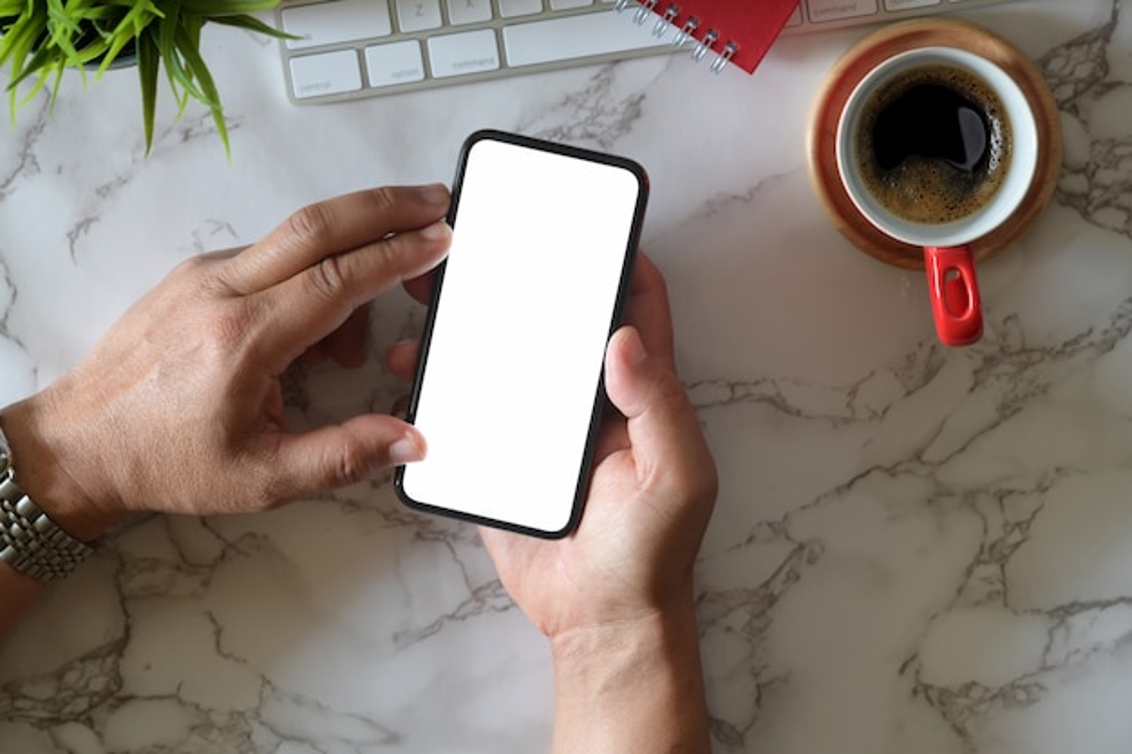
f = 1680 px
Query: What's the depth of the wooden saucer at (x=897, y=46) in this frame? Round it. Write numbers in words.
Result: sixty-nine centimetres
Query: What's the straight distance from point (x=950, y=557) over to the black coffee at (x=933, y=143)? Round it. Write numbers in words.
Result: eighteen centimetres
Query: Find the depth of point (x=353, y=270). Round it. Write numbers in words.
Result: sixty-six centimetres
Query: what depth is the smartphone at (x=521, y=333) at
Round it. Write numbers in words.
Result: sixty-eight centimetres
